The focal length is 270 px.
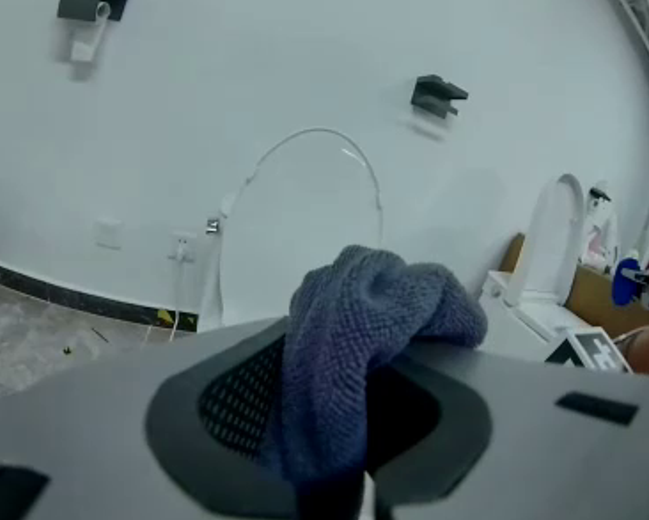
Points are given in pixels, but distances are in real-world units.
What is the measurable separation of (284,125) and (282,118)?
0.073 ft

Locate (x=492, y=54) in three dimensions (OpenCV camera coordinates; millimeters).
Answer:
(711, -792, 788)

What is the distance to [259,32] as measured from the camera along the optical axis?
56.3 cm

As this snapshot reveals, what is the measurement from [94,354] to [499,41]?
1918 millimetres

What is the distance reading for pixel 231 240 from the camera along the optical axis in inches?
20.19

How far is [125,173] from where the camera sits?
64.6cm

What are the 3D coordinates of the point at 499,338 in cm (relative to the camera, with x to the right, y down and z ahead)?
(66.3, 32.6, 96.2)

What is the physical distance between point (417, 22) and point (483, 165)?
0.65 meters

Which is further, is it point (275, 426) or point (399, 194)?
point (399, 194)

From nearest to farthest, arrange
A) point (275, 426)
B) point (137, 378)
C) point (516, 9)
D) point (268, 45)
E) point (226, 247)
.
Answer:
point (137, 378) < point (275, 426) < point (226, 247) < point (268, 45) < point (516, 9)

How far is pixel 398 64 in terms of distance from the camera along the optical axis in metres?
0.72

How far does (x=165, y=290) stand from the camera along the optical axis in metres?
0.87

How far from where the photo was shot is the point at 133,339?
0.83m

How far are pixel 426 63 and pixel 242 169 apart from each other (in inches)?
29.01

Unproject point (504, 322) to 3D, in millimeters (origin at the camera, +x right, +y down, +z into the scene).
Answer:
(672, 261, 941)

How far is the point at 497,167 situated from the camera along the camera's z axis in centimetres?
105.5

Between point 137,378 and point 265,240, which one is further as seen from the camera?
point 265,240

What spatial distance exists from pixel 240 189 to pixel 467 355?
19.12 inches

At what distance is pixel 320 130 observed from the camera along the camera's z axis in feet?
1.65

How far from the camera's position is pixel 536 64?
87.1 cm

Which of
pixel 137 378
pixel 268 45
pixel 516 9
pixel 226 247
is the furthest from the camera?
pixel 516 9

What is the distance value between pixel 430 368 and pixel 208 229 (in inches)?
20.24

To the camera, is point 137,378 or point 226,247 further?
point 226,247
